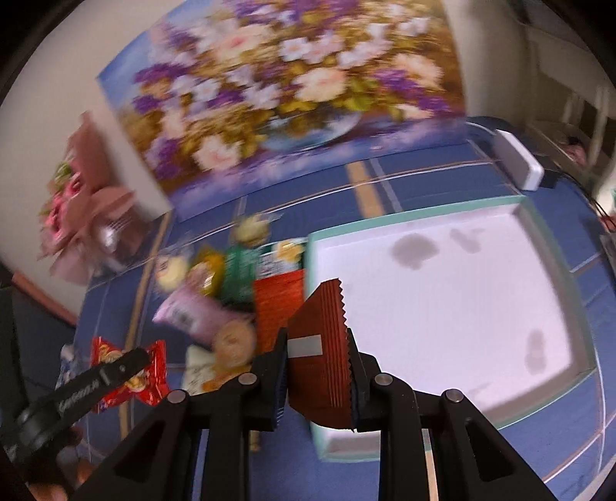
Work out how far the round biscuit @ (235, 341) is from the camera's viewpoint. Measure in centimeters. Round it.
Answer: 22
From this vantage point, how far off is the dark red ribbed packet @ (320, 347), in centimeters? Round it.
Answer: 9
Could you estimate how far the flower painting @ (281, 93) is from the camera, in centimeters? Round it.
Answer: 28
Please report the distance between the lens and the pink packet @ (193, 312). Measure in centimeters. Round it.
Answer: 23
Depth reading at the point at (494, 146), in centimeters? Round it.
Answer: 28
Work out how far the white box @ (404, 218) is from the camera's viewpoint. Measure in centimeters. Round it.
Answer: 25
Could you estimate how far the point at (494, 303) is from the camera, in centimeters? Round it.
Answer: 19
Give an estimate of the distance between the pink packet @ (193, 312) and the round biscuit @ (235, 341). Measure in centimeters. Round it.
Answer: 6
